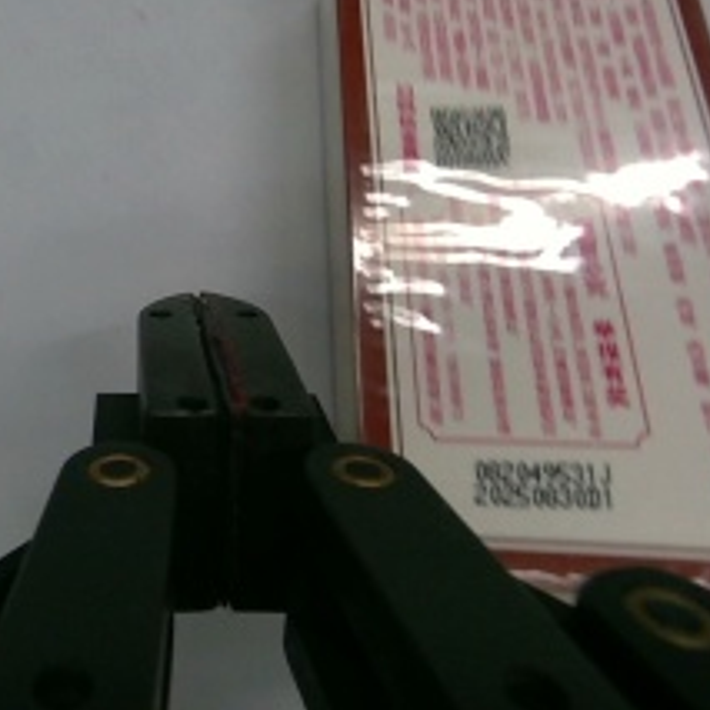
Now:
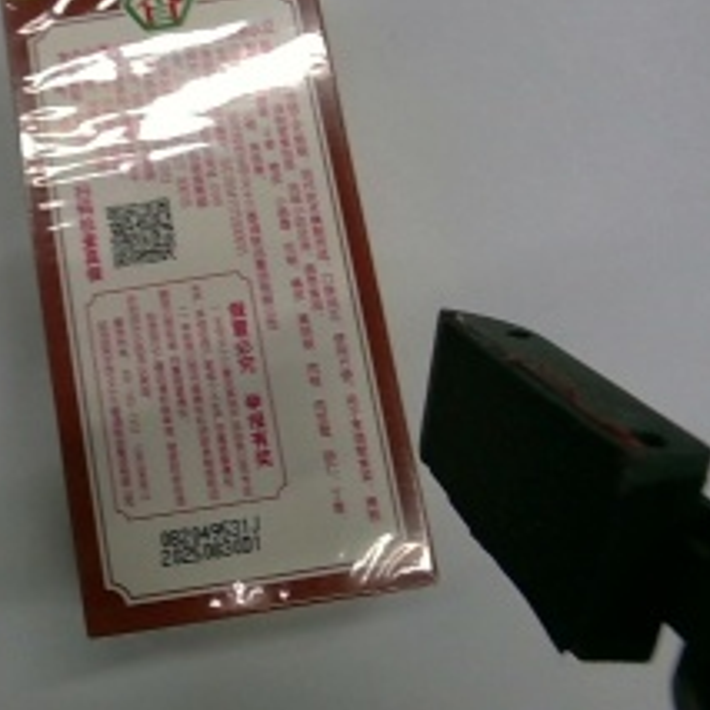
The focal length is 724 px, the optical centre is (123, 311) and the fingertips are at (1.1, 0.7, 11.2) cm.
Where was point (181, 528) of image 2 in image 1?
[503, 461]
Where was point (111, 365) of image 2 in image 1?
[425, 261]
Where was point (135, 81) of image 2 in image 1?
[471, 6]
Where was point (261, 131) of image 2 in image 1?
[617, 58]
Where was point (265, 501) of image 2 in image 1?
[618, 449]
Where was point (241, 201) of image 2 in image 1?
[592, 121]
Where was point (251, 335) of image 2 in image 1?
[602, 257]
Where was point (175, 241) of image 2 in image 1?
[509, 151]
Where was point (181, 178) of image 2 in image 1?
[520, 91]
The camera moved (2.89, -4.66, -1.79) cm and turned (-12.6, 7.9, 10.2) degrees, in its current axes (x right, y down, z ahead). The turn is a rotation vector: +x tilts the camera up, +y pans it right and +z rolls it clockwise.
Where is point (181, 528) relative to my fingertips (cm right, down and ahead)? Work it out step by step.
Same point in image 1: (503, 461)
Lens distortion: small
Corrected for the turn = (503, 461) rotated by (12.6, -7.9, -10.2) degrees = (386, 240)
Disparity in y = 240 - 528 = -288 px
Pixels from centre = 240 - 311 = -71 px
Depth = (focal length × move down - pixels from centre × move ahead) / disparity = (724 × (-4.66) - (-71) × (-1.79)) / (-288) = (-3373.84 - 127.09) / (-288) = -3500.93 / (-288) = 12.2 cm
Right of the camera = (x - centre x) × depth / focal length = (181 - 123) × 12.2 / 724 = 1.0 cm
Down from the camera = (y - centre y) × depth / focal length = (528 - 311) × 12.2 / 724 = 3.7 cm
Offset = (right, down, depth) - fingertips = (1.0, 3.7, 12.2) - (1.1, 0.7, 11.2) = (-0.1, 3.0, 1.0) cm
Between the fingers? no
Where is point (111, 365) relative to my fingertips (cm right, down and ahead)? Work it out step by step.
Same point in image 1: (425, 261)
Lens distortion: small
Corrected for the turn = (425, 261) rotated by (12.6, -7.9, -10.2) degrees = (297, 58)
Disparity in y = 58 - 365 = -307 px
Pixels from centre = 58 - 311 = -253 px
Depth = (focal length × move down - pixels from centre × move ahead) / disparity = (724 × (-4.66) - (-253) × (-1.79)) / (-307) = (-3373.84 - 452.87) / (-307) = -3826.71 / (-307) = 12.5 cm
Right of the camera = (x - centre x) × depth / focal length = (111 - 123) × 12.5 / 724 = -0.2 cm
Down from the camera = (y - centre y) × depth / focal length = (365 - 311) × 12.5 / 724 = 0.9 cm
Offset = (right, down, depth) - fingertips = (-0.2, 0.9, 12.5) - (1.1, 0.7, 11.2) = (-1.3, 0.2, 1.3) cm
Between the fingers? maybe
